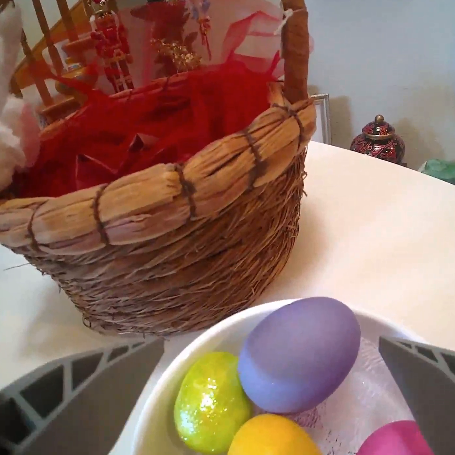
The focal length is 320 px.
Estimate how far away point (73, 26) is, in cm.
106.5
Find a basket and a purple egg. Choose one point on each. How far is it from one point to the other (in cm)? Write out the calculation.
Basket: pixel (162, 250), depth ≈ 15.8 cm
Purple egg: pixel (298, 353), depth ≈ 11.8 cm
Difference across the image ≈ 7.6 cm
Depth difference = 15.8 - 11.8 = 4.0 cm
Total distance = sqrt(difference across the image^2 + depth difference^2) = sqrt(7.6^2 + 4.0^2) = 8.6 cm
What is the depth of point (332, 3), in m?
1.132
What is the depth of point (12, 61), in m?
0.164
